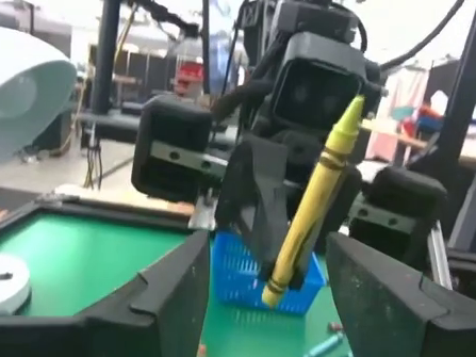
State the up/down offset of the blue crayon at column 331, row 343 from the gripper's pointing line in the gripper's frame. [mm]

It's 259mm down.

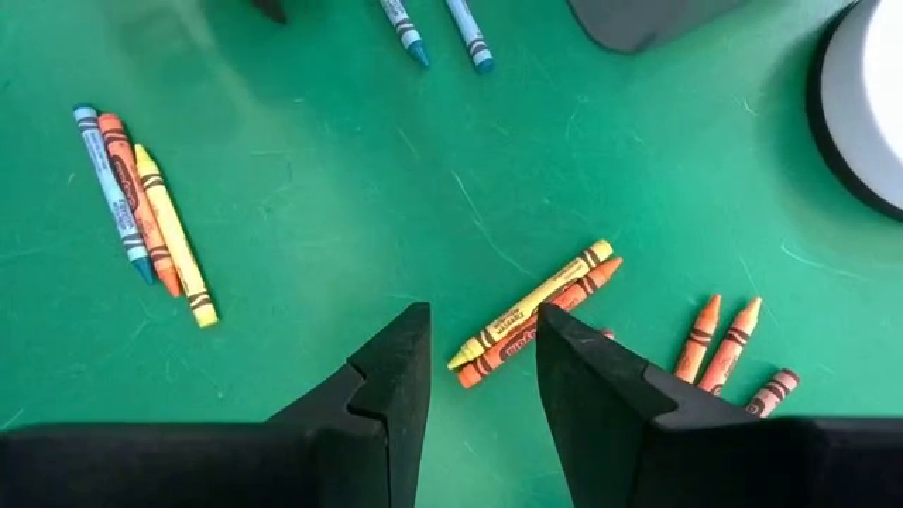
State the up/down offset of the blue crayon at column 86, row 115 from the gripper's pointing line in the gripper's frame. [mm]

It's 39mm up.

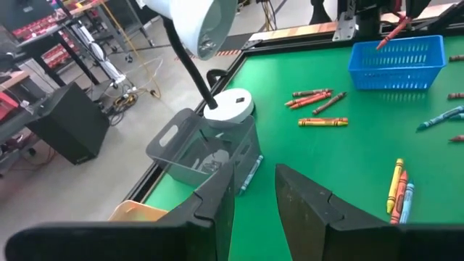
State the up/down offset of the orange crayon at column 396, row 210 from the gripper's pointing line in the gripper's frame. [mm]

It's 144mm down.

